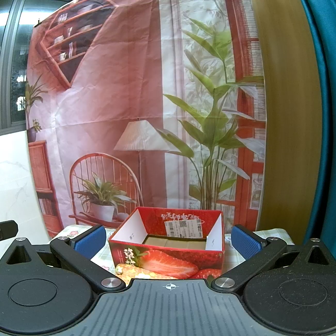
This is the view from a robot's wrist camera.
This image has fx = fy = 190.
distance the open red strawberry box seen at (170, 248) to the surface at (114, 238): 17.6 centimetres
depth of the surface at (10, 129): 102.7 centimetres
distance camera to the open red strawberry box seen at (170, 248): 45.1 centimetres
distance from camera to the surface at (197, 273): 44.8 centimetres
larger camera distance the surface at (279, 161) or the surface at (114, 238): the surface at (279, 161)
the surface at (212, 137) to the surface at (114, 46) dist: 58.9 centimetres
the surface at (212, 137) observed depth: 71.7 centimetres
the surface at (144, 140) depth (from camera): 78.8 centimetres
